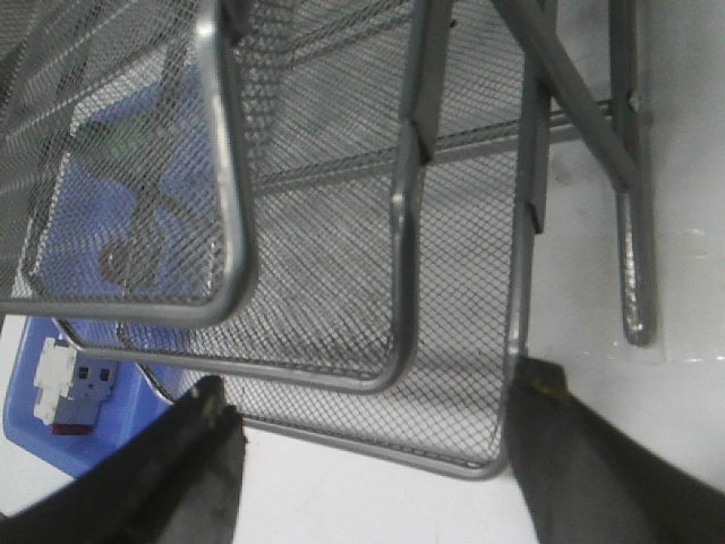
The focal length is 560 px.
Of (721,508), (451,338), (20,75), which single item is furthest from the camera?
(20,75)

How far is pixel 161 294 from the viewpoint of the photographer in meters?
0.139

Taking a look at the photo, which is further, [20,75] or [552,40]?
[20,75]

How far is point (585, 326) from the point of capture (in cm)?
22.5

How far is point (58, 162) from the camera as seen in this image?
0.226 metres

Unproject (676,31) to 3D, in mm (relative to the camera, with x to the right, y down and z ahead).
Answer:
(132, -95, 233)

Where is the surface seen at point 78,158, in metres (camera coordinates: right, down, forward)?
(-0.105, -0.038, 0.211)

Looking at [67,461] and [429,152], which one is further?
[67,461]

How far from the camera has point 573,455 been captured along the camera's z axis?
82 millimetres

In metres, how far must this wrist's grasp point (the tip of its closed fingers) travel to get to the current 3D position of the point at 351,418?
0.182

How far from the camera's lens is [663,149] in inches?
8.84

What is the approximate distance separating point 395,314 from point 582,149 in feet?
0.506

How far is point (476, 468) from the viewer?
192 mm

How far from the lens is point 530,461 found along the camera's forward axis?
0.099 meters

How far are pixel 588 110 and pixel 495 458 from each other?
0.119 meters

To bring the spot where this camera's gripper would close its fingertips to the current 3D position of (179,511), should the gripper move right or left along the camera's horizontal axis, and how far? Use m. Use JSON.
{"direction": "left", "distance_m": 0.030}

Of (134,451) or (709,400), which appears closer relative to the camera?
(134,451)

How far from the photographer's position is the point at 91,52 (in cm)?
23.6

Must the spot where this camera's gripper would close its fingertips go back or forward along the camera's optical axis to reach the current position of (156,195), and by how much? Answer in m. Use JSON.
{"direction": "forward", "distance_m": 0.038}

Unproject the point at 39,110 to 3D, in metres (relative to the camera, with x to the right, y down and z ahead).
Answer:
(-0.149, -0.069, 0.263)

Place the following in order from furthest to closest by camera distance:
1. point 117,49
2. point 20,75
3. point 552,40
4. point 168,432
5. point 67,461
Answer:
point 67,461 → point 20,75 → point 117,49 → point 552,40 → point 168,432

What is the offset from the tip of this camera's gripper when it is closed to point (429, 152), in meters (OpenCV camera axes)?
(0.014, -0.057, 0.017)

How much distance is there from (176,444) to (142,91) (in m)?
0.135

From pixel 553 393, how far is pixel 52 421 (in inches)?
18.30

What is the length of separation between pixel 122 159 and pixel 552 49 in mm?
136

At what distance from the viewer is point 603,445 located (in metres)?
0.081

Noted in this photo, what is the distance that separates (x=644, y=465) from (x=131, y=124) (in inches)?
6.67
